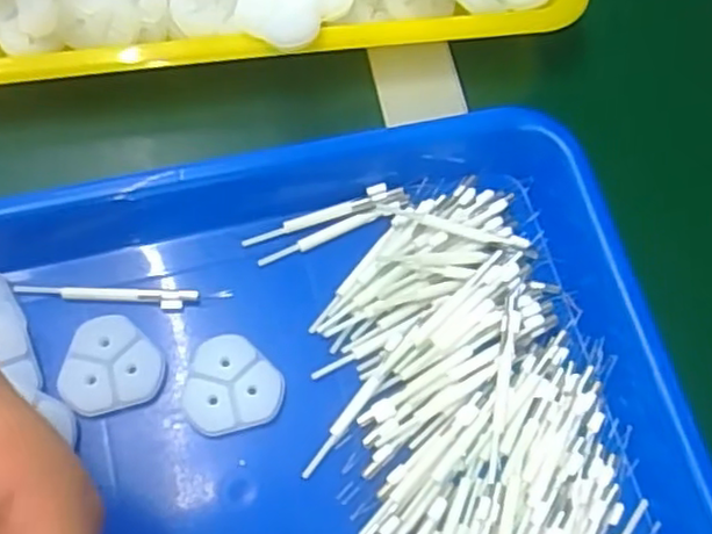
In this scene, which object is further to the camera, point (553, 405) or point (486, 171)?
point (486, 171)

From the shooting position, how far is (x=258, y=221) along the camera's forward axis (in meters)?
0.32

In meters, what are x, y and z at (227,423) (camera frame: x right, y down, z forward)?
(-0.048, 0.058, 0.281)

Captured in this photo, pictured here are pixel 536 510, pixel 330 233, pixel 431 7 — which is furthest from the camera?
pixel 431 7

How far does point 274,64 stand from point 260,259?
0.311 feet

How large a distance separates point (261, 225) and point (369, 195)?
47 mm

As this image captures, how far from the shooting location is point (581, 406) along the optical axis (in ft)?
0.95

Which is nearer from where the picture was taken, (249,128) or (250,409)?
(250,409)

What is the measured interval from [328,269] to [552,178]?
0.11m

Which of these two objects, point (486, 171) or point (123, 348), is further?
point (486, 171)

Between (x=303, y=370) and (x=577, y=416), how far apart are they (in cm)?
10.6

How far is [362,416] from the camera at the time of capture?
0.29 metres

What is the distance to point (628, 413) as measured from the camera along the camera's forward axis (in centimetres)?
30.6

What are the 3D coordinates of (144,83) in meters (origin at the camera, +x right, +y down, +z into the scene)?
(-0.093, -0.081, 0.332)

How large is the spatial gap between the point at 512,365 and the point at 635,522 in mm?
74

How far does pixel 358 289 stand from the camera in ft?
0.99

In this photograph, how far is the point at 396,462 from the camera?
284mm

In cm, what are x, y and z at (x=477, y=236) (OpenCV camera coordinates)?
(5.0, -1.3, 31.1)

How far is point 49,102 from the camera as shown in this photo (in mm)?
327

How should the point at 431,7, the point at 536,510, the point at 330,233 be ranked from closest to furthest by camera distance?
the point at 536,510 < the point at 330,233 < the point at 431,7

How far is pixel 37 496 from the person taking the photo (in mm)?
159

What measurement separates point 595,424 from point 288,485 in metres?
0.12

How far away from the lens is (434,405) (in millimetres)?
292
